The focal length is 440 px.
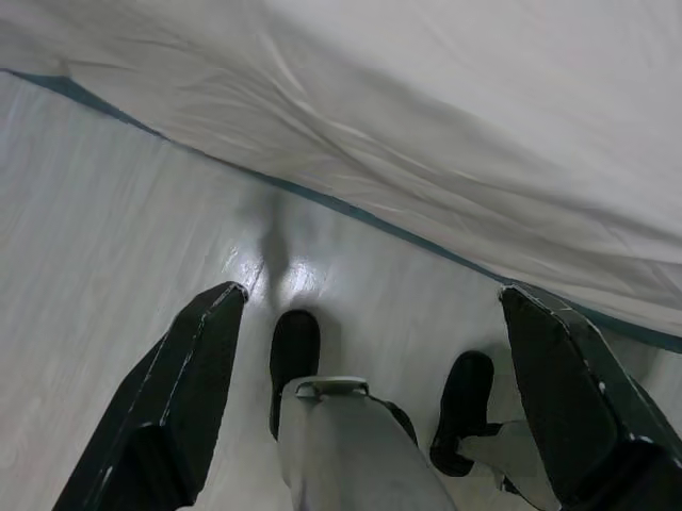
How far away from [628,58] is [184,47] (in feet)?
0.941

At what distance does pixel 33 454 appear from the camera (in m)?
0.628

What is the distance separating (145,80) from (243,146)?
99 mm

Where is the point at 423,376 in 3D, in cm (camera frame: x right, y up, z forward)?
(12.9, -20.8, 71.5)

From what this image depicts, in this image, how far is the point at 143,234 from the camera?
0.662 meters

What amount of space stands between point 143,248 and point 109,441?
65.9 centimetres

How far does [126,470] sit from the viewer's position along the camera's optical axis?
6.5 centimetres

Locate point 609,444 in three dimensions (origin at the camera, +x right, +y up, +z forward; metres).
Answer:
(0.042, -0.031, 0.068)

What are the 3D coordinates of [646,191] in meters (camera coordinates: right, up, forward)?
(0.191, 0.038, 0.274)

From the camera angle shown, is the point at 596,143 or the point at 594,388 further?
the point at 596,143

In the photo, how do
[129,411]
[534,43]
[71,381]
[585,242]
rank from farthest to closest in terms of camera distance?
[71,381]
[585,242]
[534,43]
[129,411]

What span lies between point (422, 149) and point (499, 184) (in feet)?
0.194

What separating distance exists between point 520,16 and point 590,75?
5.7 centimetres

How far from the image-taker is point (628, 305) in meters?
0.403

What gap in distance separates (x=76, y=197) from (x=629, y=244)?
2.275 feet

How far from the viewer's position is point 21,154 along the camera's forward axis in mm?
625

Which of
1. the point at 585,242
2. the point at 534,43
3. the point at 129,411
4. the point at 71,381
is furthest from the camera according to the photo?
the point at 71,381

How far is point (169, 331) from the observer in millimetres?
83

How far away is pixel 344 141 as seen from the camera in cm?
31.3

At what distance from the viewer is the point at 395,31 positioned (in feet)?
0.788

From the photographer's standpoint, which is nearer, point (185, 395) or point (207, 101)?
point (185, 395)

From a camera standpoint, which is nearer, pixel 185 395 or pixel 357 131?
pixel 185 395

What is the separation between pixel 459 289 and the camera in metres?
0.728
